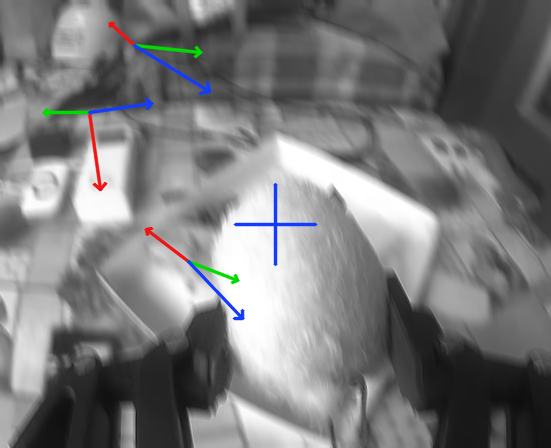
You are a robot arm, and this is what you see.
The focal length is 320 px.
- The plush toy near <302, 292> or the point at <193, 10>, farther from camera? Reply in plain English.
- The point at <193, 10> is deeper.
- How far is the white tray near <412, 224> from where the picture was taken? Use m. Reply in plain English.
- The white tray near <412, 224> sits about 0.387 m away.
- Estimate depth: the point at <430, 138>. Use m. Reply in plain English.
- I'd say 0.584 m.
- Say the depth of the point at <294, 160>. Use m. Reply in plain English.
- About 0.437 m.
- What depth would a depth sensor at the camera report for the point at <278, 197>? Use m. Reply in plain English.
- Estimated at 0.097 m.
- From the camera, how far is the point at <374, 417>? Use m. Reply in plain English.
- Roughly 0.238 m.
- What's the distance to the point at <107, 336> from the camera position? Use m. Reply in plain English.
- Estimated at 0.252 m.
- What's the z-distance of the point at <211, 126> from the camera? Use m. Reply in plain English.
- Close to 0.506 m.
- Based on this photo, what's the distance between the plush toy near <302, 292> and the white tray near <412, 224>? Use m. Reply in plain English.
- Roughly 0.352 m.
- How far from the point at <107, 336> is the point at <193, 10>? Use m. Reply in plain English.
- The distance is about 0.546 m.
